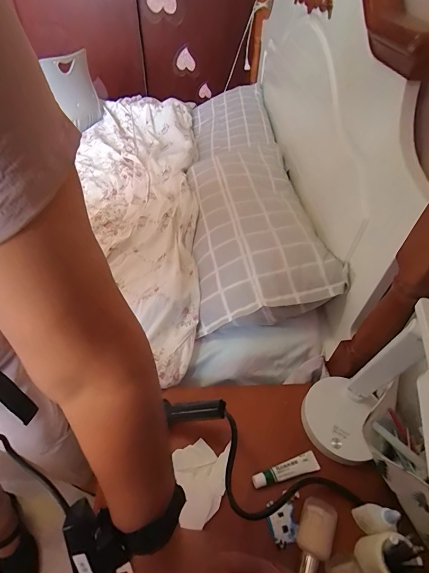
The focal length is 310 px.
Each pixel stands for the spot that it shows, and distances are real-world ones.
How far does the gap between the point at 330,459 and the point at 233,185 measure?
693mm

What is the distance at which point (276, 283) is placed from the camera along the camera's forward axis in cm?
65.8

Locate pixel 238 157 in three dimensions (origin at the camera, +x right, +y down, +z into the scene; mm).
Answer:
(74, -394, 946)

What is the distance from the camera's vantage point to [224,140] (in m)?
1.130

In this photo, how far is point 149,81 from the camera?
1785 mm

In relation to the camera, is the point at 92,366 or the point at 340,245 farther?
the point at 340,245

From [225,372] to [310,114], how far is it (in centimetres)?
79.0

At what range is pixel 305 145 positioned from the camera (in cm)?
101.8

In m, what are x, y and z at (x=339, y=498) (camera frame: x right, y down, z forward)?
(0.194, 0.329, 0.478)

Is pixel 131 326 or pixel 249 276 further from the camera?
pixel 249 276

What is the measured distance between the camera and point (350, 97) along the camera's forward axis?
2.238 ft

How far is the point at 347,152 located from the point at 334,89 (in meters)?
0.149

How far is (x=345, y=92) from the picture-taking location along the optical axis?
68.5cm

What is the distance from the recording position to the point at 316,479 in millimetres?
483

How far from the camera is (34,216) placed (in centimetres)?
15.3

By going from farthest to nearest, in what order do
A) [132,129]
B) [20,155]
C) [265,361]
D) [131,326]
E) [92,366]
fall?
1. [132,129]
2. [265,361]
3. [131,326]
4. [92,366]
5. [20,155]

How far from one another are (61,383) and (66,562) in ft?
3.187

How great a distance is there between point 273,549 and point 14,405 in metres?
0.450

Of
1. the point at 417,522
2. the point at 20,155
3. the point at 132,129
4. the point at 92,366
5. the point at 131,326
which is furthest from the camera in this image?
the point at 132,129

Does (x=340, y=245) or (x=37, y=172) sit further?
(x=340, y=245)

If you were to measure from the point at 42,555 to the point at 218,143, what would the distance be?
136.7 centimetres

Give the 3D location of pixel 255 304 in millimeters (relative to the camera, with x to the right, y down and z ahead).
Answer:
(84, 37, 642)

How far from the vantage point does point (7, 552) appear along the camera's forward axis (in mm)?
790
